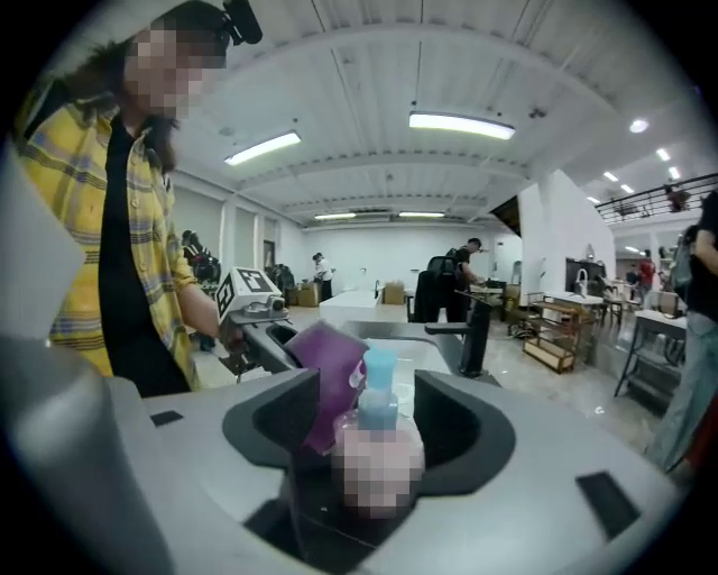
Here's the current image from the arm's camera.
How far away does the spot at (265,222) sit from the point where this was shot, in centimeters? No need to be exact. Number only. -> 443
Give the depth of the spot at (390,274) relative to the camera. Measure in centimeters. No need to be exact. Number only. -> 528
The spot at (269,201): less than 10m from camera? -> yes
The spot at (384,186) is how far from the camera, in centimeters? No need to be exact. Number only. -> 360
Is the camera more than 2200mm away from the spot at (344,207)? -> yes
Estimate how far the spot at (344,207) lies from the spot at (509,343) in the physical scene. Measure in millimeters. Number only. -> 4695
